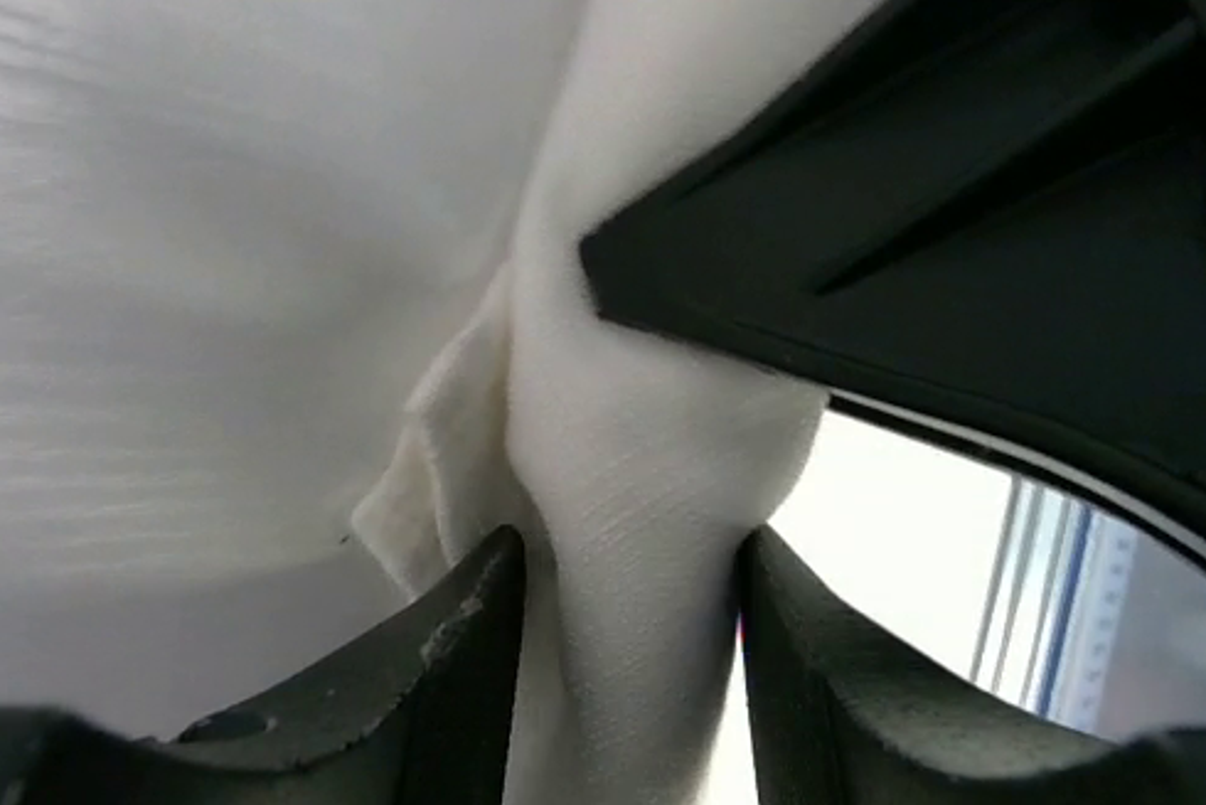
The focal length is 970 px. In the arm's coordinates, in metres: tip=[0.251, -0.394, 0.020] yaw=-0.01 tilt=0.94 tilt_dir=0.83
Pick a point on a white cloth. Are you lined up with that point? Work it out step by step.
White cloth: at (237, 126)
Going straight down, the gripper lands at: (620, 540)
Error right in the image ≈ -0.051 m
Error up in the image ≈ 0.059 m
Image right, in the arm's axes = (cos(yaw), sin(yaw)) = (cos(-0.01), sin(-0.01)) = (1.000, -0.010)
Image up, in the arm's axes = (-sin(yaw), cos(yaw)) = (0.010, 1.000)
Move = error right × image right + error up × image up = -0.051 × (1.000, -0.010) + 0.059 × (0.010, 1.000) = (-0.050, 0.060) m
Goal = tip + move = (0.251, -0.394) + (-0.050, 0.060) = (0.201, -0.334) m
Length of the move = √((-0.050)² + 0.060²) = 0.078 m
Lined up (within 0.02 m)? 0.078 ≥ 0.02, so no
